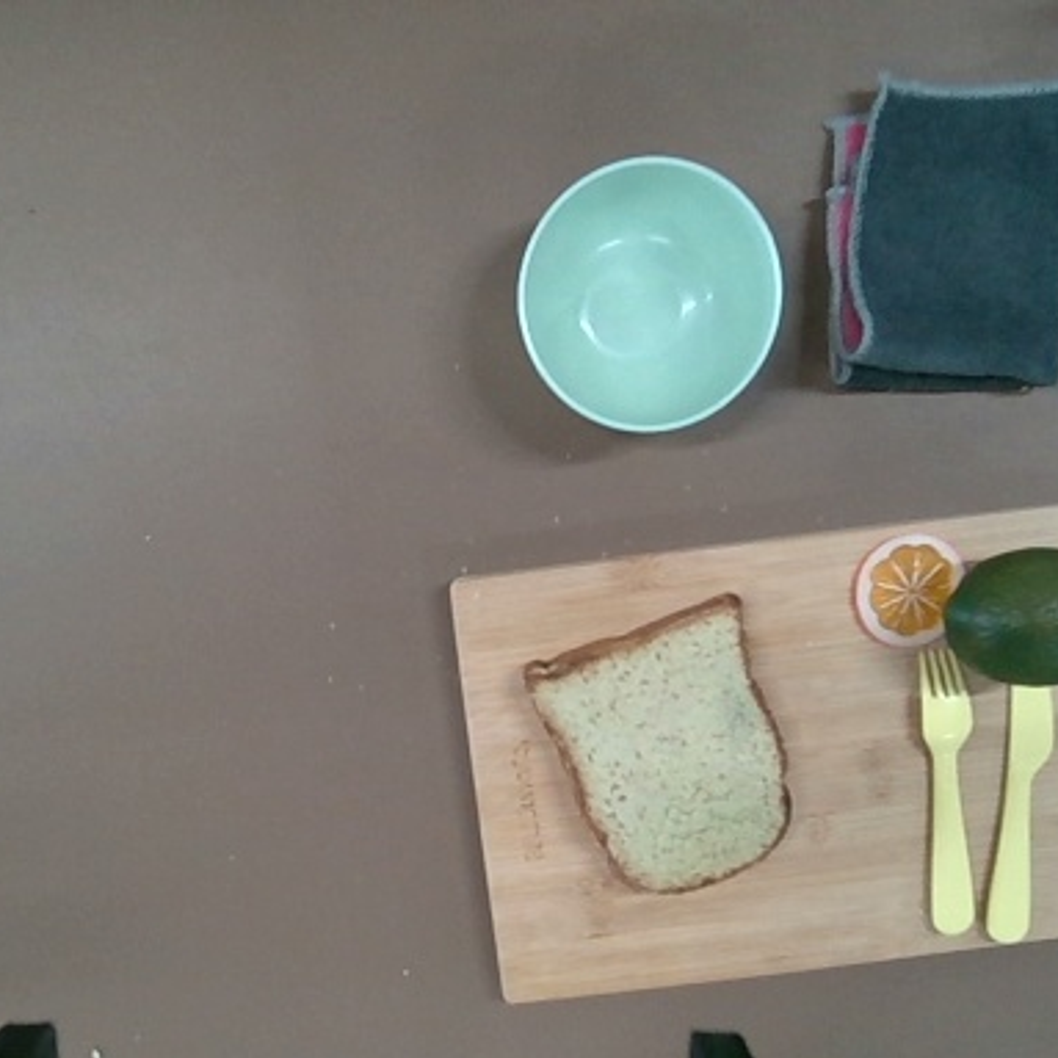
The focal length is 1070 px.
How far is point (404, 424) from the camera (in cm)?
54.6
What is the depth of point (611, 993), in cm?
59.2
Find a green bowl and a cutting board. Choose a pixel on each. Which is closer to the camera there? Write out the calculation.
Green bowl: at (653, 288), depth ≈ 51.9 cm
Cutting board: at (838, 896), depth ≈ 57.8 cm
Comparison: 51.9 < 57.8
Closer: green bowl
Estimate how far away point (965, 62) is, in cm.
51.0
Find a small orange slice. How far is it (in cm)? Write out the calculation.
Location: (904, 581)
Opposite edges: (887, 641), (923, 533)
Size in the image = √((923 − 887)² + (641 − 533)²) = 114 px
True size ≈ 5.7 cm
Distance from the camera = focal length × true size / size in the image = 1070 × 5.7 / 114 = 53.5 cm
